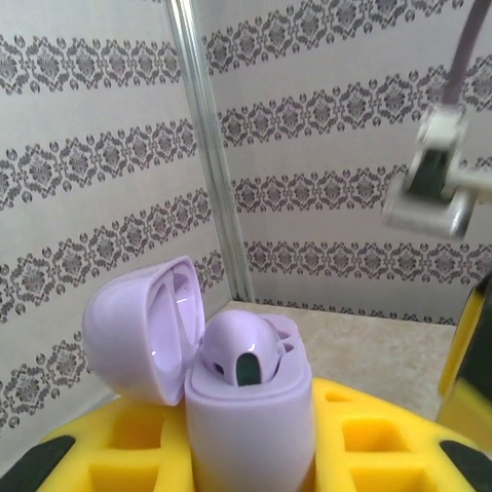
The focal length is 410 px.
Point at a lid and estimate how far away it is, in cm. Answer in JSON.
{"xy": [143, 319], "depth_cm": 6.0}
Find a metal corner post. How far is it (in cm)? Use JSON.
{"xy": [195, 75], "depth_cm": 75.0}
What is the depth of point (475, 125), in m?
0.560
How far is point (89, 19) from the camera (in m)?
0.596
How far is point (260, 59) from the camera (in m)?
0.693
